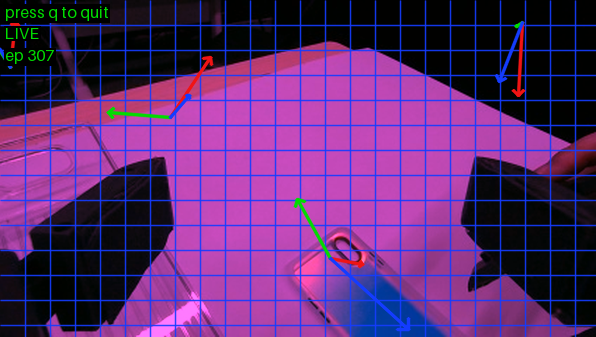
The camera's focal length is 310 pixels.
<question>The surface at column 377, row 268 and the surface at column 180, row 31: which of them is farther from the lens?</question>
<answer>The surface at column 180, row 31.</answer>
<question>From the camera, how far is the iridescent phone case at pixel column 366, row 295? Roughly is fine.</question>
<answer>0.25 m.</answer>
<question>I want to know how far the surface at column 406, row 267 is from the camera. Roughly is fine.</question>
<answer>0.28 m.</answer>
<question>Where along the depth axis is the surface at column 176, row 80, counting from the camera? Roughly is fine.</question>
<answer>0.50 m.</answer>
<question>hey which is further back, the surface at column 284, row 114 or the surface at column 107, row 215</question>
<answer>The surface at column 284, row 114.</answer>
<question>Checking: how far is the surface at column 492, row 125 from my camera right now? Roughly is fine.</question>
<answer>0.48 m.</answer>
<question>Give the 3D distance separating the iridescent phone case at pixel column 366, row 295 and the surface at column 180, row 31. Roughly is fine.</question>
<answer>2.38 m.</answer>
